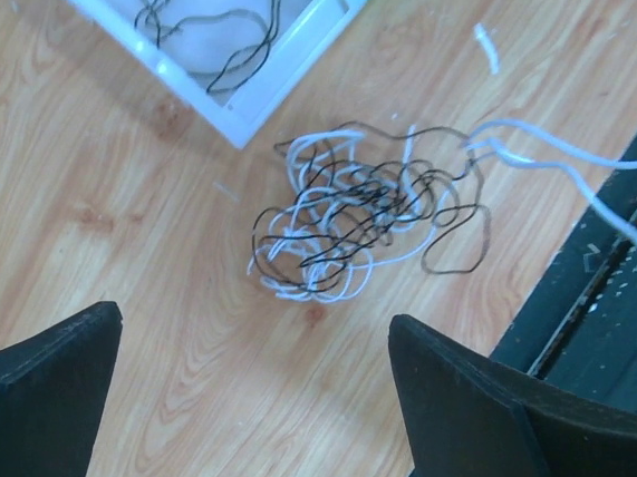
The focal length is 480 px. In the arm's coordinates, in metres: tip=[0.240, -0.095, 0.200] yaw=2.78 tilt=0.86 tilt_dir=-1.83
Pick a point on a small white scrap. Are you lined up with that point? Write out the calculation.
Small white scrap: pixel (481, 35)
Spot straight below the gripper: (288, 283)
Offset right in the picture ≈ 0.122 m
Offset up in the picture ≈ 0.166 m
Picture right, in the arm's axes = (cos(yaw), sin(yaw)) = (cos(2.78), sin(2.78)) = (-0.935, 0.354)
Picture up, in the arm's axes = (-sin(yaw), cos(yaw)) = (-0.354, -0.935)
Move = offset right * picture right + offset up * picture up = 0.122 * (-0.935, 0.354) + 0.166 * (-0.354, -0.935) = (-0.173, -0.112) m
Target = tip + move = (0.240, -0.095) + (-0.173, -0.112) = (0.067, -0.207) m
Distance to move = sqrt((-0.173)^2 + (-0.112)^2) = 0.206 m
Lined up (within 0.02 m)? 0.206 >= 0.02, so no
